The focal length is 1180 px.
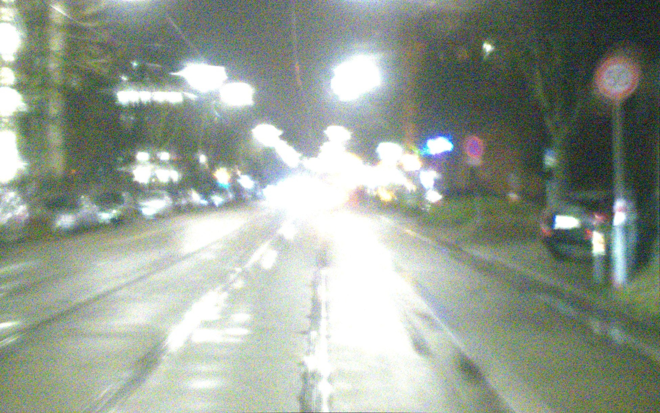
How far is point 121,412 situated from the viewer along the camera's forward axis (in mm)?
7897

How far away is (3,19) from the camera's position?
3262cm

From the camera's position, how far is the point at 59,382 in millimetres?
8818

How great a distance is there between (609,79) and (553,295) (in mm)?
3342

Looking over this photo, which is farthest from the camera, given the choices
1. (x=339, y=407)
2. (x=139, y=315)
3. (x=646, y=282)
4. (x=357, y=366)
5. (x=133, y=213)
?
(x=133, y=213)

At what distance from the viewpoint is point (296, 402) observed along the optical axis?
8214 millimetres

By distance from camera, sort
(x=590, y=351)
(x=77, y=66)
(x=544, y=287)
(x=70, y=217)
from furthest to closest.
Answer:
(x=70, y=217) → (x=77, y=66) → (x=544, y=287) → (x=590, y=351)

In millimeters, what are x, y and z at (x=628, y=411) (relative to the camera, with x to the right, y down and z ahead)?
(2108, 1451, 8243)

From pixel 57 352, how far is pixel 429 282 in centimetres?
928

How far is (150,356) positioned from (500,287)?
8.57 m

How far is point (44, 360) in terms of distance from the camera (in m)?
10.0

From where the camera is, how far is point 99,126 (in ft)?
159

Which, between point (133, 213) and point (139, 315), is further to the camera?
point (133, 213)

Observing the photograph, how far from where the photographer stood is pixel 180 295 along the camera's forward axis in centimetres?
1606

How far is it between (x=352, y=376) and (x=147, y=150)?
166 feet

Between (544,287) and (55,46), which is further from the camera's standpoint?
(55,46)

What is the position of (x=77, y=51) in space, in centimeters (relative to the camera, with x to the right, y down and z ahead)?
(-822, -493, 3873)

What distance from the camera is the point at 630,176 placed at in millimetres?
52009

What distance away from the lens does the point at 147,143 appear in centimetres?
5963

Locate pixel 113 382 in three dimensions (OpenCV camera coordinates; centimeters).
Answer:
(-165, 138, 906)

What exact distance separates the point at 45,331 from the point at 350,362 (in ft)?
12.3

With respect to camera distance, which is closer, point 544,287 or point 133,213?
point 544,287

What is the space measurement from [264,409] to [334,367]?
6.09 feet
